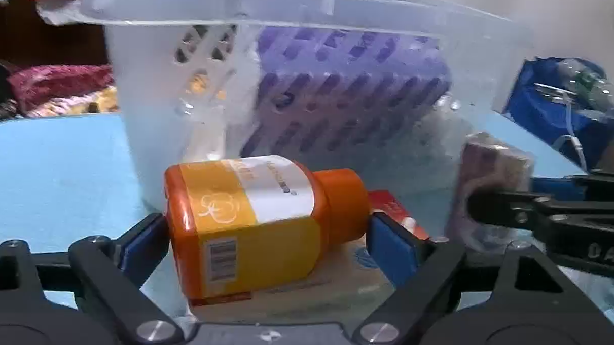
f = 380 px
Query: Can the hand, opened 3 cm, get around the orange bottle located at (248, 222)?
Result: no
